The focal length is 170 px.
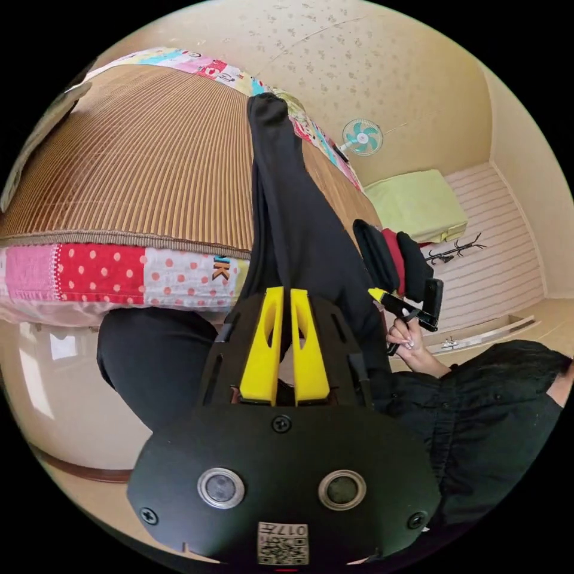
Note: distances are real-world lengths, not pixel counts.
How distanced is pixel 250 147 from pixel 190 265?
365 mm

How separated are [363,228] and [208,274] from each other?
0.67 metres

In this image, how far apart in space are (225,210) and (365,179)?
7.177 feet

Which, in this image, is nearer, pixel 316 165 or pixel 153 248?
pixel 153 248

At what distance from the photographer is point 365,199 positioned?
1122mm

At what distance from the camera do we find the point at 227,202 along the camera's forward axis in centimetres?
24.0

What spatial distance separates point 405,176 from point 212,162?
235.4cm

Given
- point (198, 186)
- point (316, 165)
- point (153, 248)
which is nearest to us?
point (153, 248)

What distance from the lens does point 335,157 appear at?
99.0cm

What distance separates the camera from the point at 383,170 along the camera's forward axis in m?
1.51

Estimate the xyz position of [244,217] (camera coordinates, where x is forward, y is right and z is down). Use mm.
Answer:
(259, -77, -125)

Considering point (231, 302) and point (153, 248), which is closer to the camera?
point (153, 248)

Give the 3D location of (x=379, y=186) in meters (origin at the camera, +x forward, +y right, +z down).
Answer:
(1.709, 1.129, -1.342)

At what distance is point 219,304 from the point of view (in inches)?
9.09

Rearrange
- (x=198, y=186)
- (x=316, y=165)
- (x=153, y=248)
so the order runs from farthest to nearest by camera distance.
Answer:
(x=316, y=165) > (x=198, y=186) > (x=153, y=248)

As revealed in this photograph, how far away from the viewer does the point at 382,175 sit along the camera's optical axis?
1596mm

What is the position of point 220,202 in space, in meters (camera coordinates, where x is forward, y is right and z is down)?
(0.230, -0.109, -0.142)

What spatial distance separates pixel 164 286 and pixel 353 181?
4.595ft

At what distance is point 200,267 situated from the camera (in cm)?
19.4

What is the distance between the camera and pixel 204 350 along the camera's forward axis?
0.627ft

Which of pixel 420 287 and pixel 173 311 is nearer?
pixel 173 311

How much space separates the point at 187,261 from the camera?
0.18m

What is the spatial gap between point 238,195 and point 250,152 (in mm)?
180
